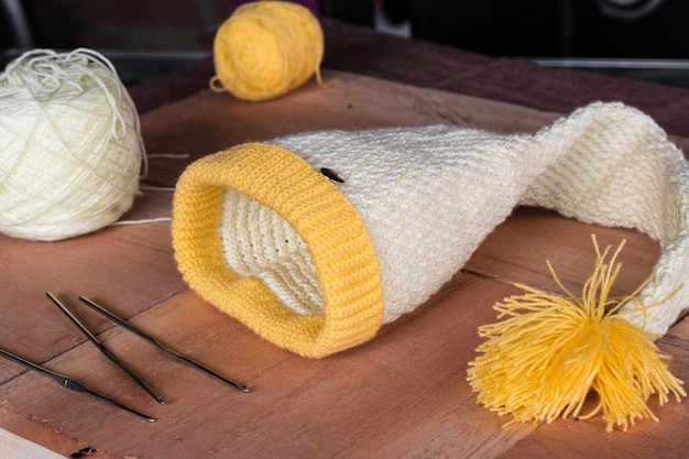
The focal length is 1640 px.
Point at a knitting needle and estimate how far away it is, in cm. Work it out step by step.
Position in the image: (161, 345)
Endpoints: (79, 298), (247, 391)
Apparent size = √((247 − 79)² + (391 − 298)²) = 192 px
Real size ≈ 12.5 cm
Depth = focal length × real size / apparent size = 1640 × 12.5 / 192 = 106.8 cm
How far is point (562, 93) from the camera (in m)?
1.494
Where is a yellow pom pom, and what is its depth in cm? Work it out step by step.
Position in the image: (571, 354)
Endpoints: (470, 363), (668, 357)
Apparent size = √((668 − 470)² + (363 − 357)²) = 198 px
Real size ≈ 11.6 cm
Depth = focal length × real size / apparent size = 1640 × 11.6 / 198 = 96.1 cm
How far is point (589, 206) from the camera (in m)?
1.187
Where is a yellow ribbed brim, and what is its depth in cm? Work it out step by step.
Position in the image: (308, 220)
Endpoints: (192, 165), (372, 335)
Apparent size = √((372 − 192)² + (335 − 165)²) = 248 px
Real size ≈ 15.8 cm
Depth = focal length × real size / apparent size = 1640 × 15.8 / 248 = 104.5 cm
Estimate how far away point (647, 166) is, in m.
1.156
